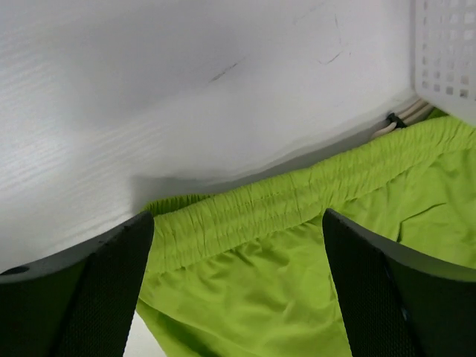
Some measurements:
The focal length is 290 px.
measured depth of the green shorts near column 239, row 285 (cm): 24.1
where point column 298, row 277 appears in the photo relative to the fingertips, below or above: below
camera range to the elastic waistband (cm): 21.2
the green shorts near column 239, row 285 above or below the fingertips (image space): below
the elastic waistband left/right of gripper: left
